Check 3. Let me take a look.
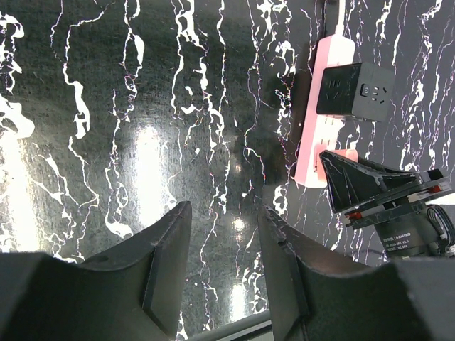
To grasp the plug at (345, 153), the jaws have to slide right.
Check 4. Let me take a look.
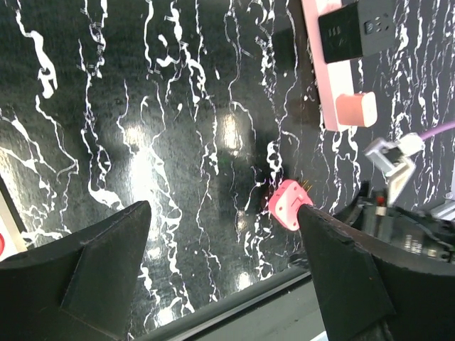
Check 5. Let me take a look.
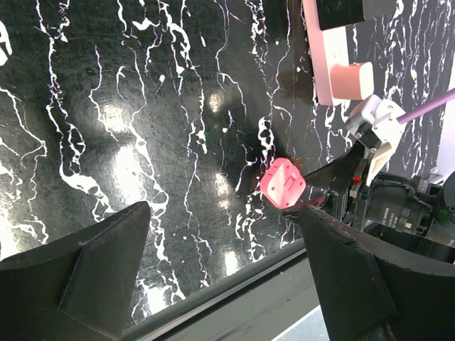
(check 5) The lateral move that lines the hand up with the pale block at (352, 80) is 153 mm to the right.
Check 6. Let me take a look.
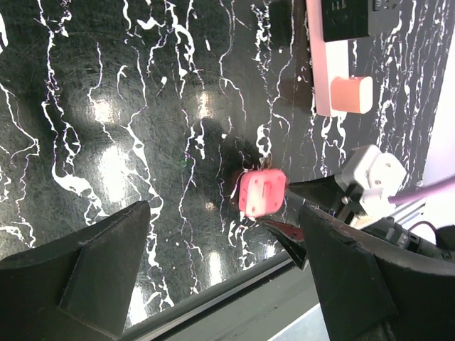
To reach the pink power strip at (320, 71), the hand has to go right.
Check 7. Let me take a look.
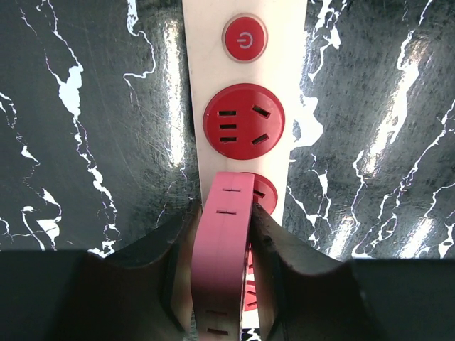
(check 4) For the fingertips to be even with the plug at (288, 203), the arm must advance 138 mm.
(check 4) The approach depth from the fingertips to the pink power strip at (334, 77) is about 262 mm.
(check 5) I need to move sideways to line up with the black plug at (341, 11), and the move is 122 mm to the right.
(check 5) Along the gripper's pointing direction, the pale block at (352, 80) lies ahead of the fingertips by 224 mm.
